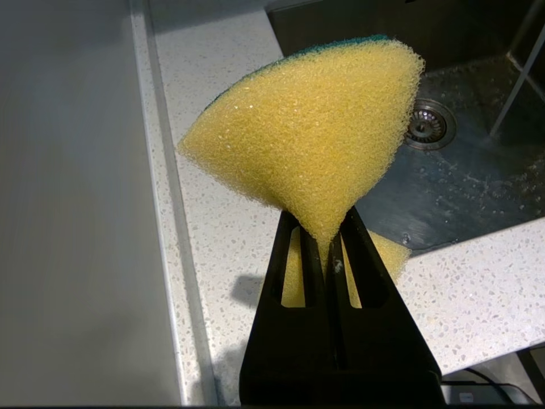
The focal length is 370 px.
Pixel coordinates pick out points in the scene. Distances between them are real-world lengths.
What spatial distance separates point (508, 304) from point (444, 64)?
554 millimetres

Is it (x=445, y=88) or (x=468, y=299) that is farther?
(x=445, y=88)

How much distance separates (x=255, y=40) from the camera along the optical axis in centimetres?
47.8

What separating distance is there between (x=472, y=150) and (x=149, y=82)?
53.5 centimetres

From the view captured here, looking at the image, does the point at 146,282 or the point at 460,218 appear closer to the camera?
the point at 146,282

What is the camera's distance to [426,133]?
65.9 cm

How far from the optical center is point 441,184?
60.9cm

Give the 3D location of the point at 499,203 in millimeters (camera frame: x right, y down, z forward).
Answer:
(366, -2, 576)

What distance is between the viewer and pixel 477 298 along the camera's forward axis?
30.8cm

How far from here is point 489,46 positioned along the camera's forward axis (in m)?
0.689

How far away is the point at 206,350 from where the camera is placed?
0.304 meters

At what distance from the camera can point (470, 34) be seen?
66.5 centimetres

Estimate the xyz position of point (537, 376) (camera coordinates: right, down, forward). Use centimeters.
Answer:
(66.9, 43.3, 88.6)

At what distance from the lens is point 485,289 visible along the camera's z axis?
310 millimetres

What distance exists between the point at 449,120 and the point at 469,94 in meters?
0.079

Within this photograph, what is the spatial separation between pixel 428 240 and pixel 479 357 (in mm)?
288

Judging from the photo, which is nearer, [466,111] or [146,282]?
[146,282]

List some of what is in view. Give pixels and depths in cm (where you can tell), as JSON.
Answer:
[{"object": "yellow sponge", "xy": [309, 130]}, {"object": "counter", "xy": [502, 289], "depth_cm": 30.9}, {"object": "sink", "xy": [491, 170], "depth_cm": 61.0}]
